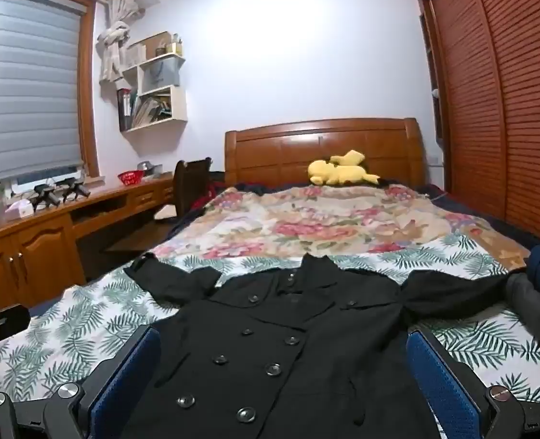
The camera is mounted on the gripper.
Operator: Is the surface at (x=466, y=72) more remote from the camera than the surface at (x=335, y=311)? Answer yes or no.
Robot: Yes.
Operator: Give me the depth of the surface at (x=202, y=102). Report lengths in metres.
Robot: 2.308 meters.
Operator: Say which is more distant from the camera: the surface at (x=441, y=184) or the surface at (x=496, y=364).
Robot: The surface at (x=441, y=184).
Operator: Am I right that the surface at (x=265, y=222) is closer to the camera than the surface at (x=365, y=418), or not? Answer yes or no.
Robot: No.
